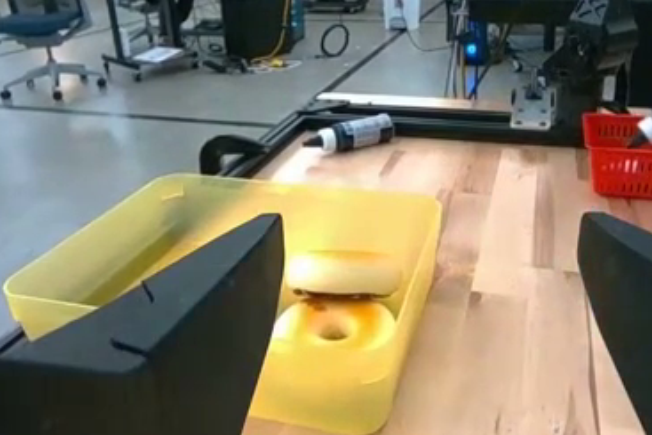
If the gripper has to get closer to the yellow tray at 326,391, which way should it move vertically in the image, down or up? down
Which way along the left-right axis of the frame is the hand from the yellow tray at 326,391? right
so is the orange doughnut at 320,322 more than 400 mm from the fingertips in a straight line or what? nope
